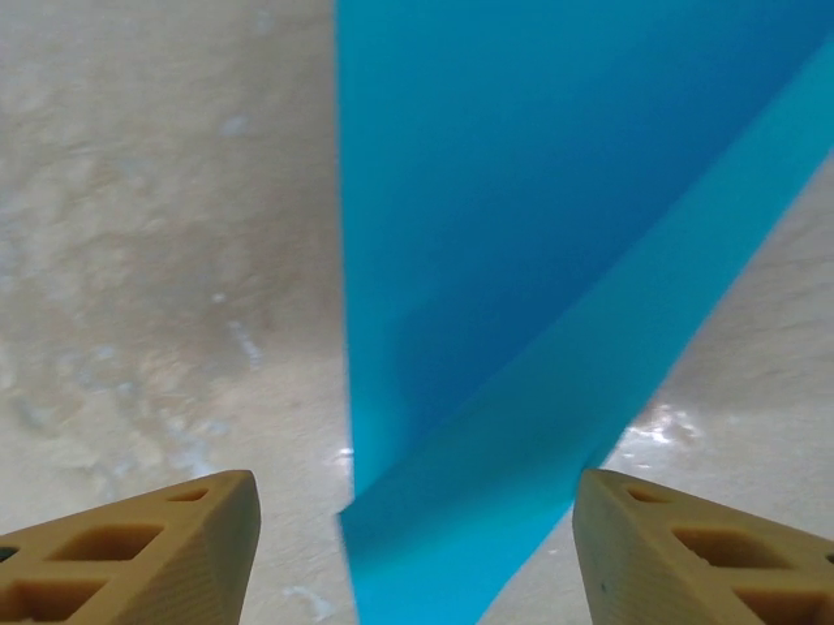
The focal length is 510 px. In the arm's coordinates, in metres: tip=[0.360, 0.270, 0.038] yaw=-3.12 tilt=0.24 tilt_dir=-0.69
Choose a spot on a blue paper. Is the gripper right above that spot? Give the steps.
Blue paper: pixel (495, 261)
Spot straight below the gripper: (436, 433)
Offset right in the image ≈ 0.011 m
Offset up in the image ≈ 0.040 m
Image right, in the arm's axes = (cos(yaw), sin(yaw)) = (cos(-3.12), sin(-3.12)) = (-1.000, -0.022)
Image up, in the arm's axes = (-sin(yaw), cos(yaw)) = (0.022, -1.000)
Move = offset right * image right + offset up * image up = 0.011 * (-1.000, -0.022) + 0.040 * (0.022, -1.000) = (-0.010, -0.040) m
New position = tip + move = (0.360, 0.270) + (-0.010, -0.040) = (0.350, 0.230) m
Distance to move = sqrt((-0.010)^2 + (-0.040)^2) = 0.041 m
Lined up (within 0.02 m)? 0.041 >= 0.02, so no
